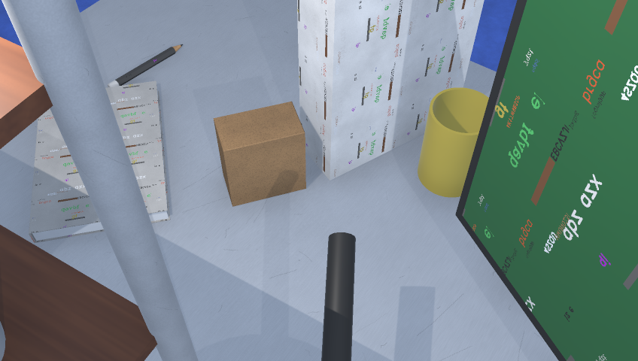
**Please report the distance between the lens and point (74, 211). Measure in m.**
0.676 meters from the camera.

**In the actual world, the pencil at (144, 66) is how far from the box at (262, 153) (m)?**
They're about 0.277 meters apart.

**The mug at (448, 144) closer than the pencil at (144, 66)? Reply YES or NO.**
YES

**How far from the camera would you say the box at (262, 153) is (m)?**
About 0.651 meters.

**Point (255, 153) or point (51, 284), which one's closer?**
Point (51, 284) is the nearer one.

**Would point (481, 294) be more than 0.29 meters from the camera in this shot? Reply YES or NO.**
YES

